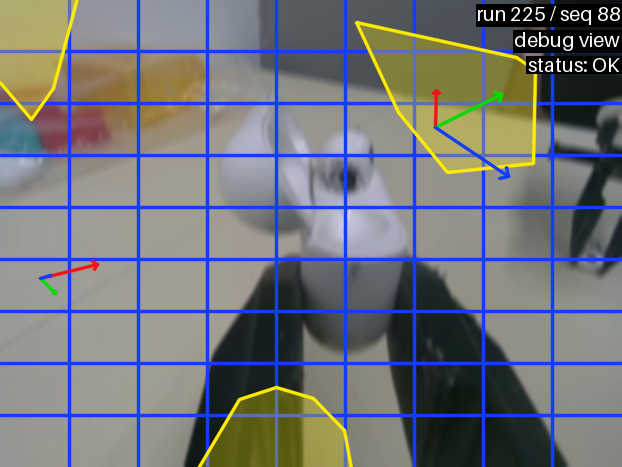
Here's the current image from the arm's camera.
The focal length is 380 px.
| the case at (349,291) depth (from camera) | 69 millimetres |
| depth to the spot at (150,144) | 429 millimetres |
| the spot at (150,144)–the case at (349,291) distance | 422 millimetres |
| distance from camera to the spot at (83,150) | 393 millimetres |
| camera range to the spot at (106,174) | 361 millimetres |
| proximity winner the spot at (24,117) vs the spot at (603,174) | the spot at (603,174) |
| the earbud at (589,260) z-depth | 252 millimetres |
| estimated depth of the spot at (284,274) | 77 millimetres |
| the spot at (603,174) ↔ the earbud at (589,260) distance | 58 millimetres |
